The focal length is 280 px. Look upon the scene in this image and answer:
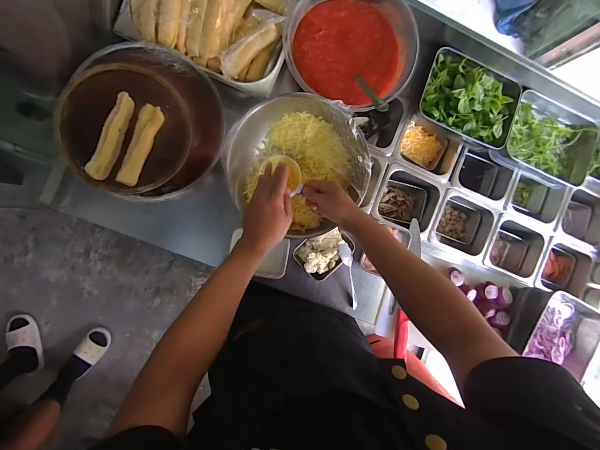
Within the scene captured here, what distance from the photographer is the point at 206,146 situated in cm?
68.5

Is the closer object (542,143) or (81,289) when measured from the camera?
(542,143)

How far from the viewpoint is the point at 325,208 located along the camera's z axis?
54.0 centimetres

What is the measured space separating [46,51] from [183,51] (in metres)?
0.242

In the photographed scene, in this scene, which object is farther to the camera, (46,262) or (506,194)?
(46,262)

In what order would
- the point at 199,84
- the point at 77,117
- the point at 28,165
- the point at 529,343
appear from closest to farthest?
the point at 77,117 → the point at 199,84 → the point at 529,343 → the point at 28,165

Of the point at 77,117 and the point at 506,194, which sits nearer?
the point at 77,117

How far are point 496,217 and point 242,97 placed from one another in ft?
2.500

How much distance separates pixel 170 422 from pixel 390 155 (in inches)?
27.70

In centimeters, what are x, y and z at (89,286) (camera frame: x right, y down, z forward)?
(-105.7, 30.7, 139.8)

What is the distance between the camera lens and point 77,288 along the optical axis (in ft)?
4.463

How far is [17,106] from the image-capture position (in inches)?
38.93

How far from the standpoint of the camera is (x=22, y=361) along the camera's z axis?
49.81 inches

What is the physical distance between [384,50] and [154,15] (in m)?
0.509

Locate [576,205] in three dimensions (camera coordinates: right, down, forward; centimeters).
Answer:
(87.6, -6.2, 88.4)

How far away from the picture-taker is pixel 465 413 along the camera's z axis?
0.253m

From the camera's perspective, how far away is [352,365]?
0.310 metres

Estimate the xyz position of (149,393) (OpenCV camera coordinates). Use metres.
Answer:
(-0.185, 0.208, 0.343)

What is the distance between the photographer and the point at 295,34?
0.636 metres

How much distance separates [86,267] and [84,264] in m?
0.017

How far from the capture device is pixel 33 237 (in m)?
1.365

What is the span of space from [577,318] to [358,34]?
3.164 feet

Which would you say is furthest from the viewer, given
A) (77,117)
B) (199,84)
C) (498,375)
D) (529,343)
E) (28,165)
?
(28,165)
